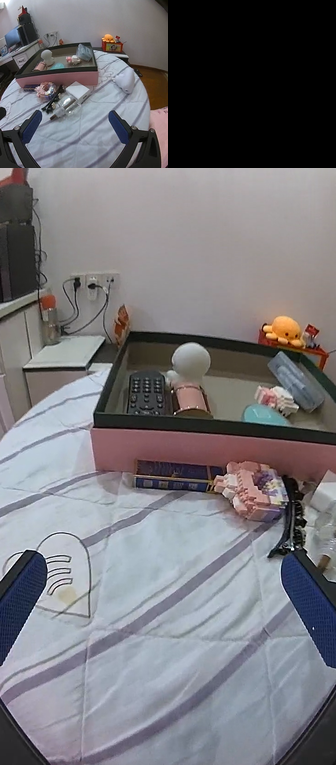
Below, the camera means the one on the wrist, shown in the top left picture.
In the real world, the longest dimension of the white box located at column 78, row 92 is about 54 mm.
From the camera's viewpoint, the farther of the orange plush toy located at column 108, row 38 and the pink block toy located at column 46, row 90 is the orange plush toy.
